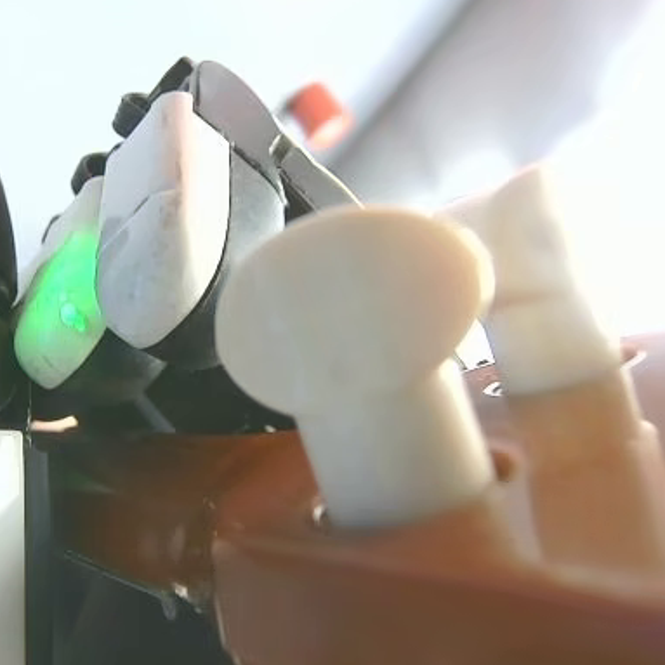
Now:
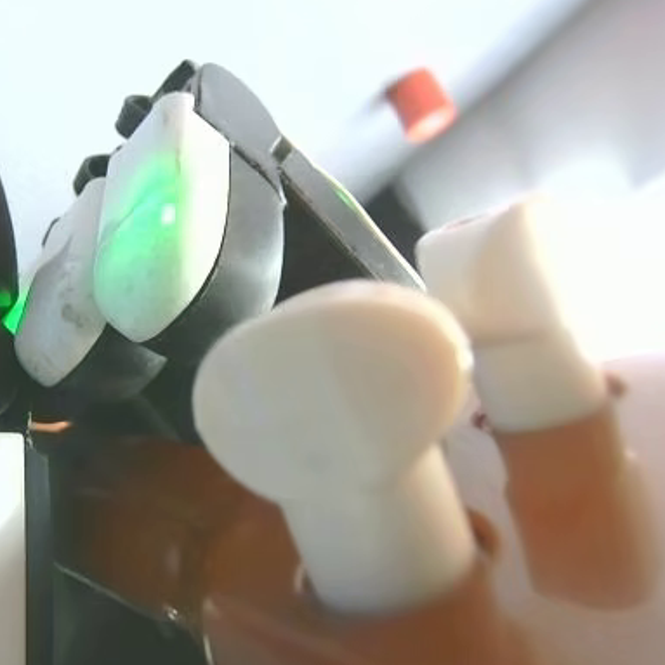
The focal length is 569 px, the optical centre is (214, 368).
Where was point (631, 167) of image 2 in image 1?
[515, 157]
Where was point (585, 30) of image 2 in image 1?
[461, 39]
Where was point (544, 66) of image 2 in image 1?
[430, 75]
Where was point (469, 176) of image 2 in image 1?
[381, 180]
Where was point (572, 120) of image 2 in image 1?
[460, 120]
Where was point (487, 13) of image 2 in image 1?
[365, 29]
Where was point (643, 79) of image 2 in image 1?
[514, 77]
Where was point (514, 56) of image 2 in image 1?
[403, 67]
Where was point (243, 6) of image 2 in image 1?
[134, 31]
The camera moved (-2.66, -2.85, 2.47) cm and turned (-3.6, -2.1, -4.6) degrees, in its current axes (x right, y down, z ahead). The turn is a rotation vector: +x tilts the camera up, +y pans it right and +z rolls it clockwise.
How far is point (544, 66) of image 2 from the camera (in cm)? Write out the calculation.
Match in image 1: (430, 75)
Lens distortion: small
Without the rotation = (430, 75) rotated by (3.6, 2.1, 4.6) degrees = (488, 43)
Shift in x = 488 - 544 = -56 px
Pixels from centre = 488 - 214 = 274 px
Depth = (focal length * move right - pixels from centre * move ahead) / shift = (569 * (-2.66) - 274 * 2.47) / (-56) = (-1513.54 - 676.78) / (-56) = -2190.32 / (-56) = 39.1 cm
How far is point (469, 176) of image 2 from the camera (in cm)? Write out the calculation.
Match in image 1: (381, 180)
Lens distortion: small
Without the rotation = (381, 180) rotated by (3.6, 2.1, 4.6) degrees = (425, 152)
Shift in x = 425 - 469 = -44 px
Pixels from centre = 425 - 214 = 211 px
Depth = (focal length * move right - pixels from centre * move ahead) / shift = (569 * (-2.66) - 211 * 2.47) / (-44) = (-1513.54 - 521.17) / (-44) = -2034.71 / (-44) = 46.2 cm
